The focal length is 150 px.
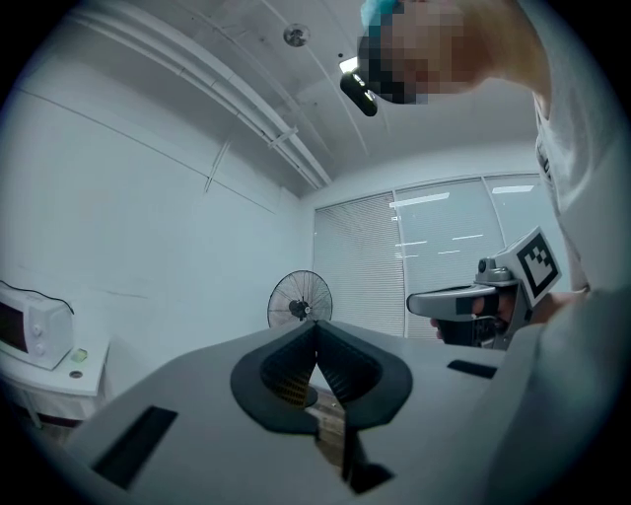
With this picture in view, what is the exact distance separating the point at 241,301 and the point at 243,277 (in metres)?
0.241

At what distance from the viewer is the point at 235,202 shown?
141.8cm

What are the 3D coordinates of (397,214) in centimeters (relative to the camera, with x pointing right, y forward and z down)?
(95.5, 160.7, -42.5)

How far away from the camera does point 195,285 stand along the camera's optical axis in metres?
1.019

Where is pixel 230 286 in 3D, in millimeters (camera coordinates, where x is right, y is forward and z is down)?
(-824, 1289, 344)

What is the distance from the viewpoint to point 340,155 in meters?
2.240

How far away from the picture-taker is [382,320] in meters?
1.447

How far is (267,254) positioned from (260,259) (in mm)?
121

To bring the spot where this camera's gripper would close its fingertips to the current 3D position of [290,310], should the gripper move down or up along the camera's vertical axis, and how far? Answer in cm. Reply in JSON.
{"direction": "down", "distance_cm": 57.7}

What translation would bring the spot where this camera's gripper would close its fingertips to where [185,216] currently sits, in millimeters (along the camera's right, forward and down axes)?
(-1088, 877, -335)

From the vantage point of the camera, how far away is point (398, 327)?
134.0cm

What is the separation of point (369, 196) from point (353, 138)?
1.289 meters

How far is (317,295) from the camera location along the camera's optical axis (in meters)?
1.538

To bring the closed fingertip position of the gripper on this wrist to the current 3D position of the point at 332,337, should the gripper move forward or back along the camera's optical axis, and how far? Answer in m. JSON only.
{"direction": "back", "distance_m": 0.032}

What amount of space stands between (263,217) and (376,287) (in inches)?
61.10

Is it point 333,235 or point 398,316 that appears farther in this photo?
point 333,235

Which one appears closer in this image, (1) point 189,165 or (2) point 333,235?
(1) point 189,165

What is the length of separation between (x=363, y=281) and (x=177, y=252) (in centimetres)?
181.3

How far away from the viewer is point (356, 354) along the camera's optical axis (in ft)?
0.196

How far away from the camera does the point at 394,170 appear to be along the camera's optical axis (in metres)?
1.725

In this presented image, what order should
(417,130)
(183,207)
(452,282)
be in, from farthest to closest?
(417,130), (452,282), (183,207)

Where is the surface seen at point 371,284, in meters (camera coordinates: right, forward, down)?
(0.613, 1.599, 0.383)

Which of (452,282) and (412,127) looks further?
(412,127)

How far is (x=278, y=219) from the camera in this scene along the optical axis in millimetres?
1963

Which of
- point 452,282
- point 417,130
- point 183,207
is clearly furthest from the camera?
point 417,130

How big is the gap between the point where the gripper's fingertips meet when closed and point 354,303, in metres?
1.690

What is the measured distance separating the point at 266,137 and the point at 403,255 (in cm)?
197.7
